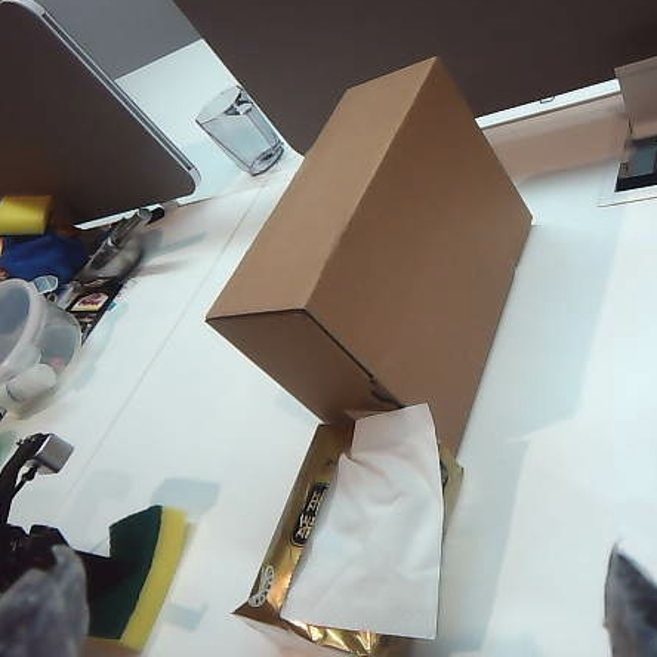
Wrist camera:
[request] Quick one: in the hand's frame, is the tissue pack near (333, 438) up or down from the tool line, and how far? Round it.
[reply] 0.24 meters down
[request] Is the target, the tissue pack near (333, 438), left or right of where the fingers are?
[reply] left
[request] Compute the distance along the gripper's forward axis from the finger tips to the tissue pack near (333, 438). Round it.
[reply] approximately 0.28 meters
